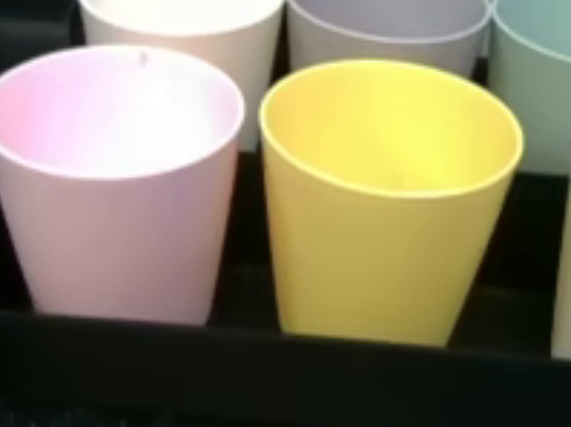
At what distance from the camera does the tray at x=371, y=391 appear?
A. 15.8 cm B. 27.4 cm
B
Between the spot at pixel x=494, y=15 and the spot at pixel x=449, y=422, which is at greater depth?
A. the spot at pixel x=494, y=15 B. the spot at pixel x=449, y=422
A
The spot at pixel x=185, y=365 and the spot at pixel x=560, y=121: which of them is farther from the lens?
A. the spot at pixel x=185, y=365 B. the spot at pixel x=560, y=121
B
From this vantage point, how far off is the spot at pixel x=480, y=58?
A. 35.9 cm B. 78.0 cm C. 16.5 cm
A
